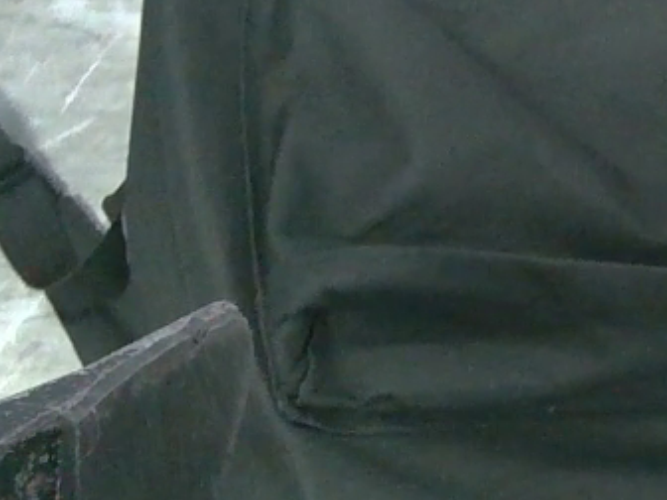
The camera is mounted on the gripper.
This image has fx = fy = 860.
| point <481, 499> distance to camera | 27.6 centimeters |
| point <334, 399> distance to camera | 26.5 centimeters |
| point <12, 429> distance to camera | 10.0 centimeters |
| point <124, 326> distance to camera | 39.2 centimeters |
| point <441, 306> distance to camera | 26.8 centimeters |
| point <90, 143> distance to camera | 42.6 centimeters |
